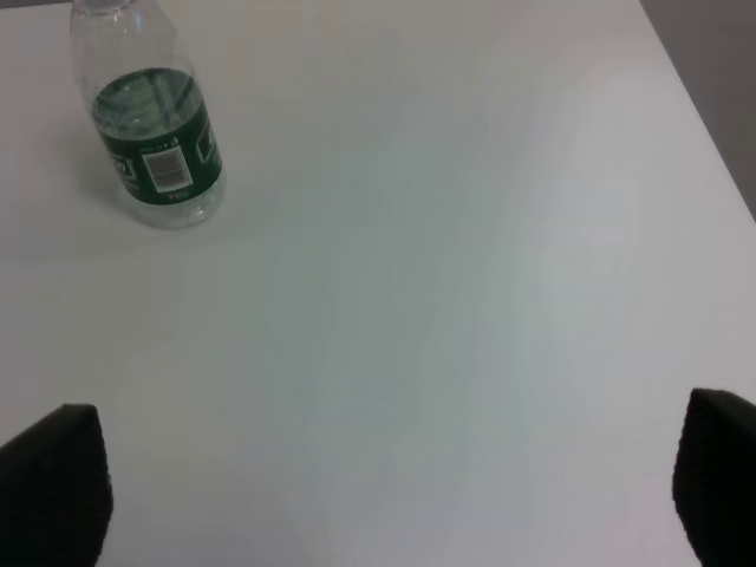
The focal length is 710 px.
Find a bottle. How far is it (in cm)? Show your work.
Pixel: (132, 65)
Edge pixels: (96, 125), (199, 88)
Size in pixels = sqrt((199 - 96)**2 + (125 - 88)**2) = 109 px
Physical size ~ 5.7 cm
Distance = focal length * physical size / size in pixels = 710 * 5.7 / 109 = 37.1 cm
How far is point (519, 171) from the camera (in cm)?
46.4
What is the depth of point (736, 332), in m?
0.39
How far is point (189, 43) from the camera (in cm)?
54.8
